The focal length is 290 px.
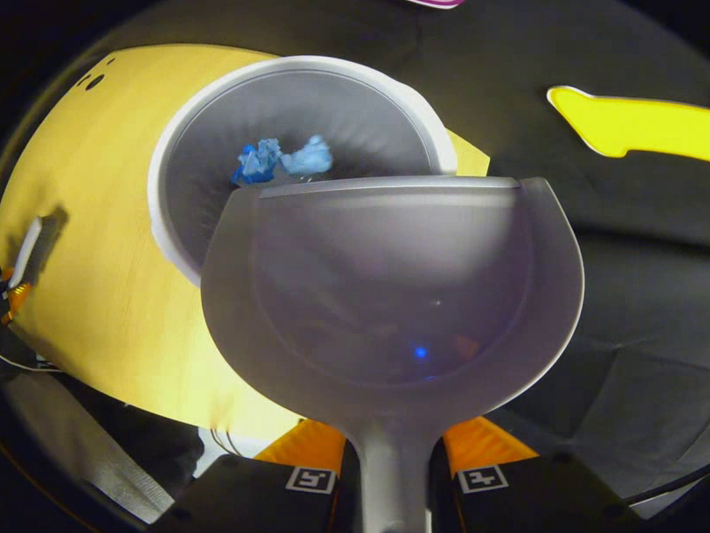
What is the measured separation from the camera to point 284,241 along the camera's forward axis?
0.174 metres

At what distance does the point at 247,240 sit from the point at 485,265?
149mm

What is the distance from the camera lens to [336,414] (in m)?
0.108

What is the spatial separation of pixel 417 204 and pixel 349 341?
99mm

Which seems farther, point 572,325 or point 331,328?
point 331,328

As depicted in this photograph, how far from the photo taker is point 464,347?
0.460 ft

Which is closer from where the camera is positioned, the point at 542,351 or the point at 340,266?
the point at 542,351

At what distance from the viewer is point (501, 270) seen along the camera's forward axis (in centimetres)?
14.9

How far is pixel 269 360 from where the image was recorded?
134mm

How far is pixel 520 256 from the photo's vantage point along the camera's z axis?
0.147 meters

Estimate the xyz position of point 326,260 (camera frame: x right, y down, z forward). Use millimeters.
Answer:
(-18, -4, 170)

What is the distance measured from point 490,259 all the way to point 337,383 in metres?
0.120

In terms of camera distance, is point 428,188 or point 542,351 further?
point 428,188

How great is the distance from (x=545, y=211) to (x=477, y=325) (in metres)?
0.090

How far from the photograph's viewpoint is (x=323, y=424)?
0.106m

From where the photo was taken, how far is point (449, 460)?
7.1 cm

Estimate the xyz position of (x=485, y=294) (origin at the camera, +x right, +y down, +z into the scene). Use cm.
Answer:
(7.5, 1.8, 14.8)
